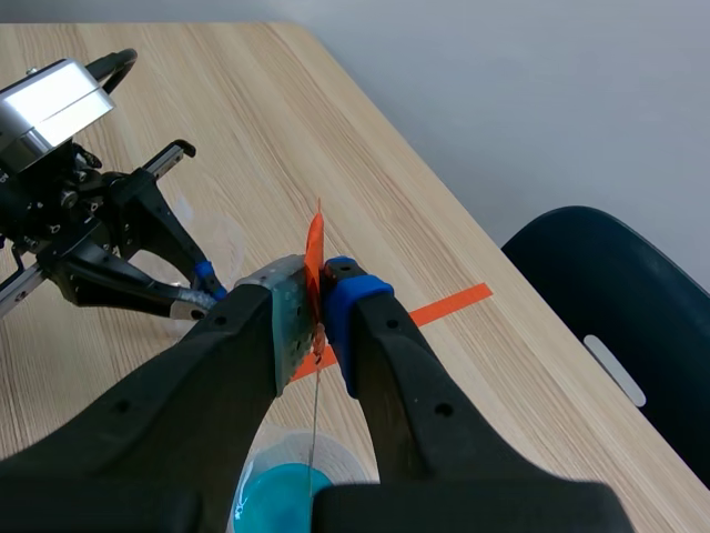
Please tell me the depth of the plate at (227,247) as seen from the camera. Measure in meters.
0.486 m
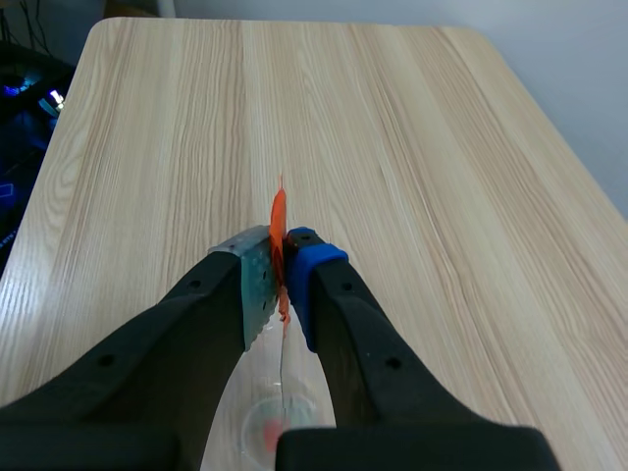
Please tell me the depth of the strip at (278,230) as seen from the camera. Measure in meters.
0.124 m
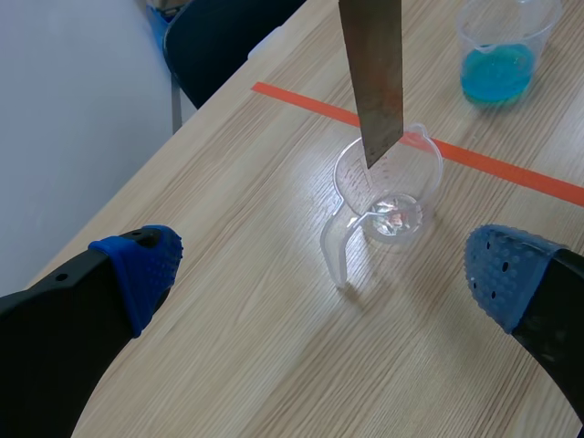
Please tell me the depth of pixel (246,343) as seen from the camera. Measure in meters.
0.366 m
